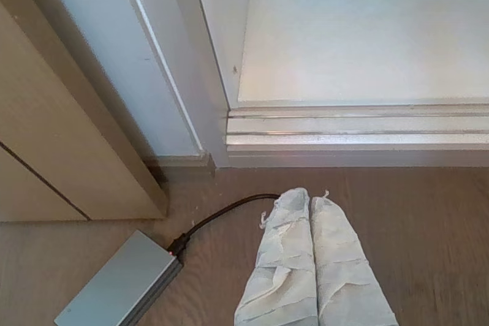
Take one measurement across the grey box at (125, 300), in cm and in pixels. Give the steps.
Physical span: about 10.9 cm
Endpoints: (95, 274), (142, 315)
Apparent span = sqrt((142 - 95)^2 + (315 - 274)^2) = 62 px
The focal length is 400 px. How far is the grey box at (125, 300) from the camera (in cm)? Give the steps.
Distance = focal length * physical span / apparent span = 400 * 10.9 / 62 = 70.3 cm
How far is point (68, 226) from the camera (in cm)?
81.4
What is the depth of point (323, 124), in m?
0.783
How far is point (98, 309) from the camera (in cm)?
66.8
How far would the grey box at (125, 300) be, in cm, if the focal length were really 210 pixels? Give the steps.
Distance = focal length * physical span / apparent span = 210 * 10.9 / 62 = 36.9 cm
